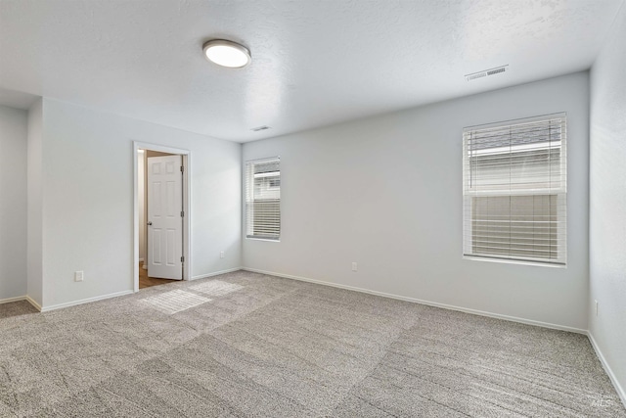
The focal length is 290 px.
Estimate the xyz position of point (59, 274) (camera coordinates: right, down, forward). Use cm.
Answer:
(-312, 81, 358)

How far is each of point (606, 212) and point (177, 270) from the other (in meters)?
5.51

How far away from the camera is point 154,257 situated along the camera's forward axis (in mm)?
5332

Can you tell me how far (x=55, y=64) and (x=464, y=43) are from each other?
3587mm

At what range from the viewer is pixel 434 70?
2.82 m

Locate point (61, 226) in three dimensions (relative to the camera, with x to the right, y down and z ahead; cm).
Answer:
(-312, 22, 360)

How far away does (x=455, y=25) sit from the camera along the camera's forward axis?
2131mm

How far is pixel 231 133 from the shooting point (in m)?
5.12

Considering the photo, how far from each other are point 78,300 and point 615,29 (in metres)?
5.96

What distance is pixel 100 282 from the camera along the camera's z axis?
3.93 meters

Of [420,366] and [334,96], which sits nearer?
[420,366]

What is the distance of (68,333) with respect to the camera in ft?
9.43

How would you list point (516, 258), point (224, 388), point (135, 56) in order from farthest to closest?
point (516, 258) > point (135, 56) > point (224, 388)

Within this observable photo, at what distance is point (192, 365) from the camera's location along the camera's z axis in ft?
7.52

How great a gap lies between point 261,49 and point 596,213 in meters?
3.19

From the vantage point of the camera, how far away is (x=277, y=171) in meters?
5.40

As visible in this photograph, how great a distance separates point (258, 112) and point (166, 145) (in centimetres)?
178

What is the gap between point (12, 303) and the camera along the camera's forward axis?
148 inches

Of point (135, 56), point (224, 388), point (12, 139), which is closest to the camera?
point (224, 388)

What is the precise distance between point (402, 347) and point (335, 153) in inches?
116

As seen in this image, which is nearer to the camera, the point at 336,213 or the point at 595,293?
the point at 595,293

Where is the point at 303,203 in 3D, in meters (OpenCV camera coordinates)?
(-0.16, -0.10, 4.98)

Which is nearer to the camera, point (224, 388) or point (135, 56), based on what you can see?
point (224, 388)
